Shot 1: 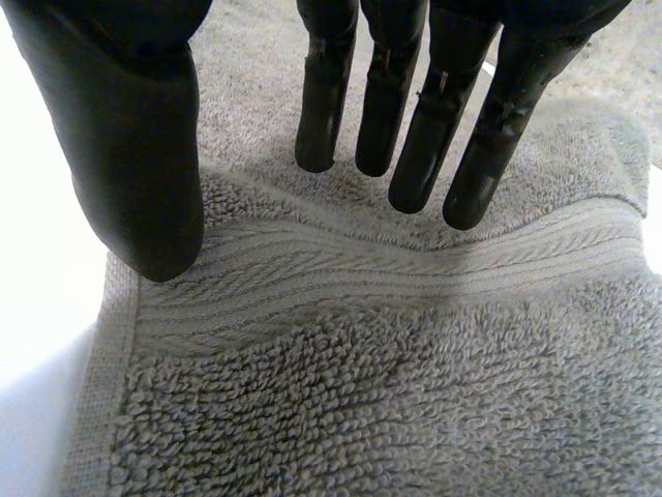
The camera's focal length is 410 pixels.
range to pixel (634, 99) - 0.512 metres
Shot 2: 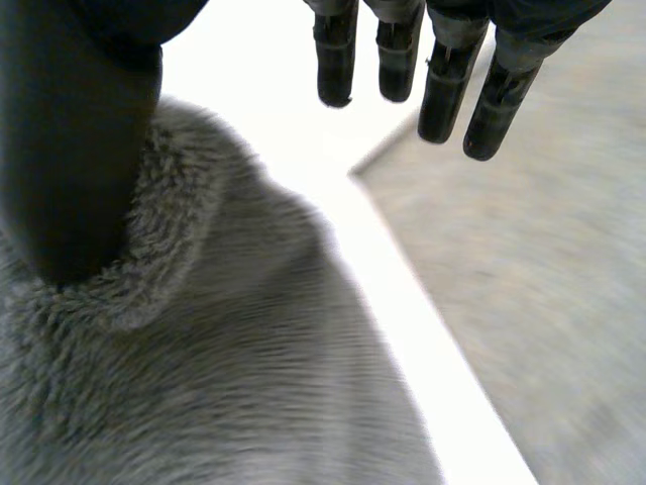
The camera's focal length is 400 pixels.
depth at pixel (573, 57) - 0.657 metres
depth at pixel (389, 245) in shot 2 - 0.713 metres
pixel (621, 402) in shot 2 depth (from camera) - 0.470 metres
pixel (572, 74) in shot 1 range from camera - 0.539 metres
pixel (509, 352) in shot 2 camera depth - 0.564 metres
